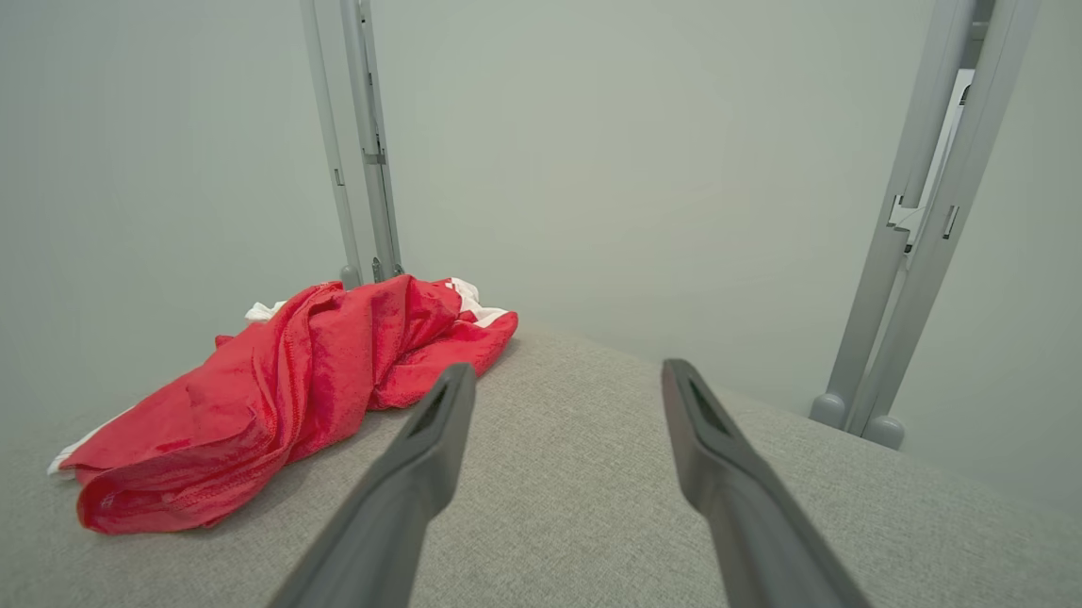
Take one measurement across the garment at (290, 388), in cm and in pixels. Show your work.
Actual size ≈ 37.3 cm
Edges: (76, 509), (472, 286)
Size in pixels = sqrt((472 - 76)^2 + (509 - 286)^2) = 454 px
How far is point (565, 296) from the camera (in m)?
0.873
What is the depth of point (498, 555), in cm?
23.4
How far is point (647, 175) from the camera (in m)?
0.696
